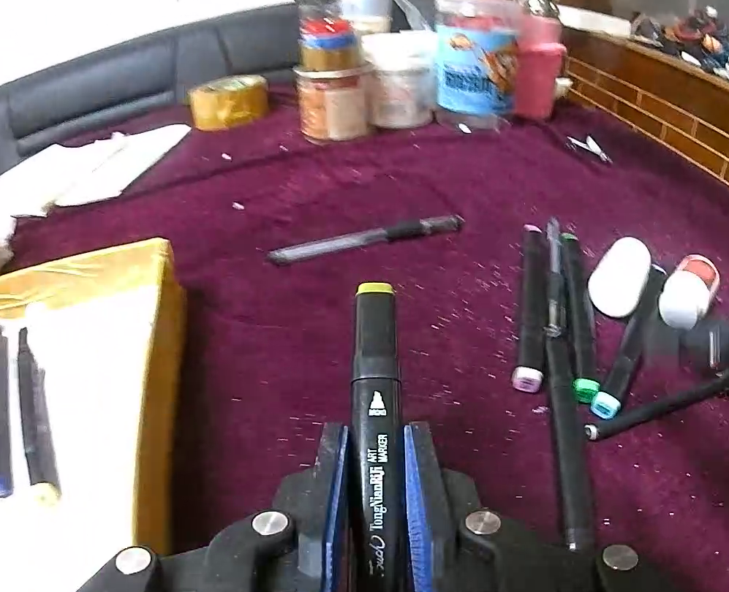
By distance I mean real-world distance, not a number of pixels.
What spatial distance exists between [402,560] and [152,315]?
0.17 metres

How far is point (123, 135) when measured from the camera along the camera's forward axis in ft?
1.81

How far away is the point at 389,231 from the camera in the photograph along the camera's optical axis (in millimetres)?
320

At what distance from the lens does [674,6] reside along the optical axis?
89.0cm

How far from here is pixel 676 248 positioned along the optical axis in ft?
1.02

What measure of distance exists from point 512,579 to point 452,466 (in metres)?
0.13

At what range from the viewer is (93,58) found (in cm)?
116.6

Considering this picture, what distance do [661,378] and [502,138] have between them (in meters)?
0.35

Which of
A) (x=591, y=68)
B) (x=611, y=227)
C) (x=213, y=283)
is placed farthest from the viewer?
(x=591, y=68)

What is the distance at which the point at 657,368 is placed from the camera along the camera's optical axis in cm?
21.8

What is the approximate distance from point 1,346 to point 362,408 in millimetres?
278

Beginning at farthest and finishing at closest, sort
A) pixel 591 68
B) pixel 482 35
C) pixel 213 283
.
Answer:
pixel 591 68 > pixel 482 35 > pixel 213 283

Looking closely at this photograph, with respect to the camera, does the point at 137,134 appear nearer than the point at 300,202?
No

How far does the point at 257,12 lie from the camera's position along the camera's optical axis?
51.32 inches

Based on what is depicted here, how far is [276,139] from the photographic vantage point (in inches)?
19.49

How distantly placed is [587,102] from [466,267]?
1200 mm

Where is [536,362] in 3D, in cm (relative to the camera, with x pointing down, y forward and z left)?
(3.3, 21.5, -8.7)

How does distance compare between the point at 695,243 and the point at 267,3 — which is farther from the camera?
the point at 267,3

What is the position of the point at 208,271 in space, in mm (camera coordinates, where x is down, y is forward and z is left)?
(-18, 302, 109)

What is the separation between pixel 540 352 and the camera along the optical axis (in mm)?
221

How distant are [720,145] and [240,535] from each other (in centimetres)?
112.1

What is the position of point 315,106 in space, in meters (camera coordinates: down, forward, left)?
(-0.200, 0.445, 0.052)

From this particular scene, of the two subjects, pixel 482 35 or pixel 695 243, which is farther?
pixel 482 35
